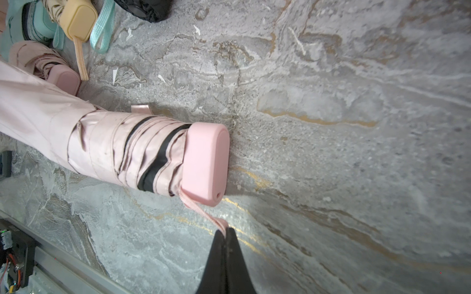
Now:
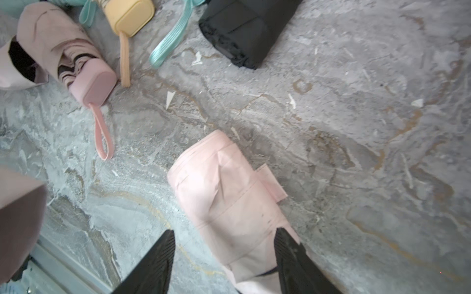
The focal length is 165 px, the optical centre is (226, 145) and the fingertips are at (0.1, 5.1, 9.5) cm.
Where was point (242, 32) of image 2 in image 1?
out of view
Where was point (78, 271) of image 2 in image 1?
[67, 260]
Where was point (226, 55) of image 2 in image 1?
[141, 15]
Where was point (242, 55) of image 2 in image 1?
[151, 10]
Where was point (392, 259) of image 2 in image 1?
[305, 132]
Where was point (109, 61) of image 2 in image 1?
[75, 67]
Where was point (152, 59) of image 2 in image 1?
[92, 45]
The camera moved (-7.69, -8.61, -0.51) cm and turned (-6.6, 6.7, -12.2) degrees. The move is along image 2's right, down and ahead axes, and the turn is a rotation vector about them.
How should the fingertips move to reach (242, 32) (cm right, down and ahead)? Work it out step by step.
Match in image 1: out of view, so can't triangulate
Depth by eye ≈ 12.2 cm
Right of the camera ≈ 1.2 cm
Down from the camera ≈ -7.8 cm
Offset = (right, down, depth) − fingertips = (1.2, -7.8, 12.2) − (0.1, 5.1, 9.5) = (1.1, -12.9, 2.7) cm
Would the fingertips close on that exact spot? no
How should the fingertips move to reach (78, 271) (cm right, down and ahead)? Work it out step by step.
Match in image 1: (67, 260)
Lens distortion: small
Without the rotation = (67, 260) rotated by (6.6, -6.7, 12.2) degrees = (16, 208)
Parallax in y = 208 − 271 = -63 px
Pixels from centre = 208 − 145 = 63 px
Depth = (focal length × move down − pixels from centre × move ahead) ÷ parallax = (165 × (-8.61) − 63 × (-0.51)) ÷ (-63) = (-1420.65 − (-32.13)) ÷ (-63) = -1388.52 ÷ (-63) = 22.0 cm
Right of the camera ≈ -19.7 cm
Down from the camera ≈ 15.8 cm
Offset = (right, down, depth) − fingertips = (-19.7, 15.8, 22.0) − (0.1, 5.1, 9.5) = (-19.8, 10.7, 12.5) cm
Would the fingertips close on that exact spot? no
